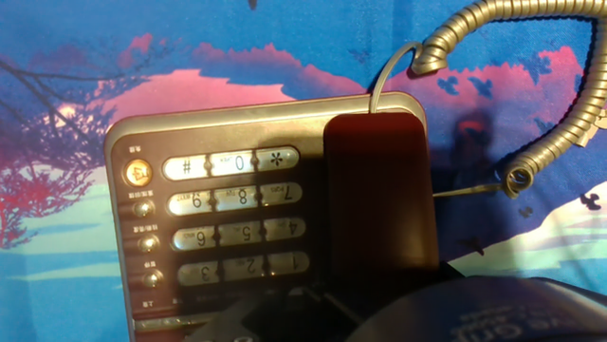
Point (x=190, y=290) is 4.1 cm above the work surface.
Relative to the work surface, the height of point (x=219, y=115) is 2.3 cm.
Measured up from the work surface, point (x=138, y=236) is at 3.5 cm.
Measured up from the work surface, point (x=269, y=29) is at 0.0 cm.
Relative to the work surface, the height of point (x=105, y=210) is 0.0 cm.
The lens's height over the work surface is 25.0 cm.
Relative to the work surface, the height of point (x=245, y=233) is 3.7 cm.
